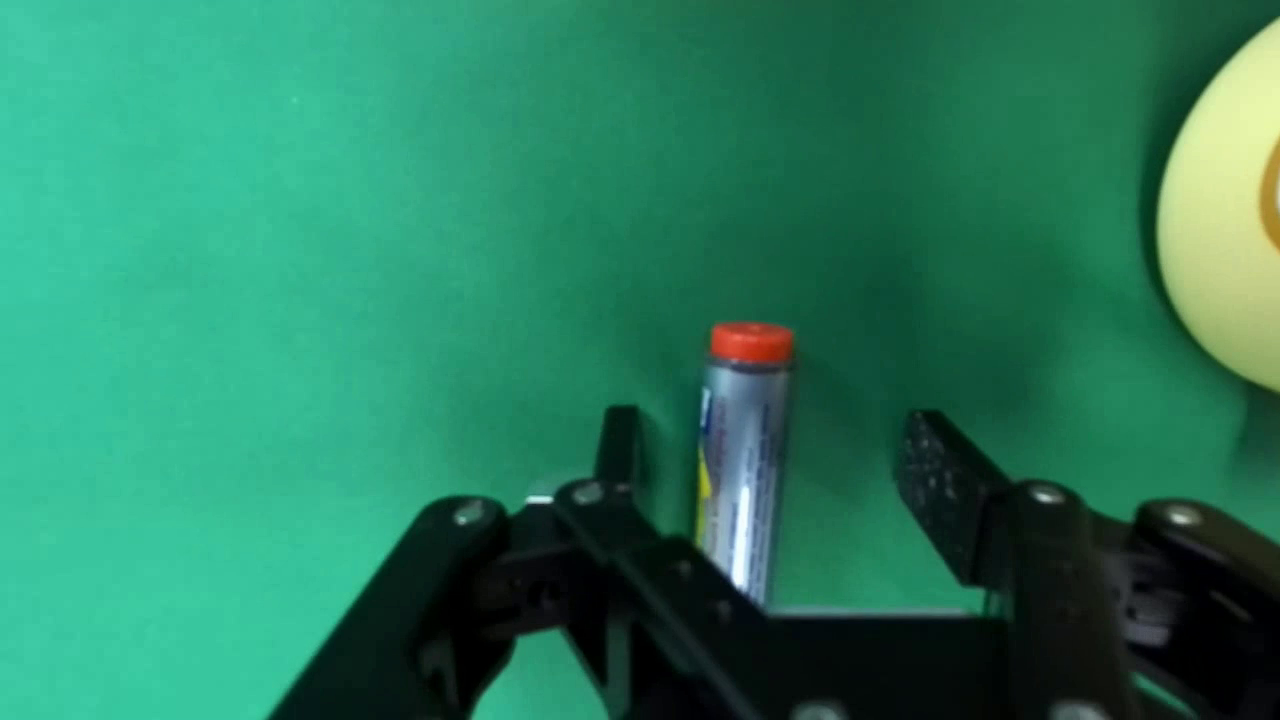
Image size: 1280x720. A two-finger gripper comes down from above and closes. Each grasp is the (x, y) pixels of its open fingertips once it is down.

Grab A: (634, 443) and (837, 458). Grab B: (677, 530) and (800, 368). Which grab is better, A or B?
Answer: A

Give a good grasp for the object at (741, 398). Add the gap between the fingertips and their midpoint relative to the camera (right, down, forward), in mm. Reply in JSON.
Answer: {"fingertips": [[646, 449], [826, 453]], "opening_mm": 41, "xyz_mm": [21, 20, 166]}

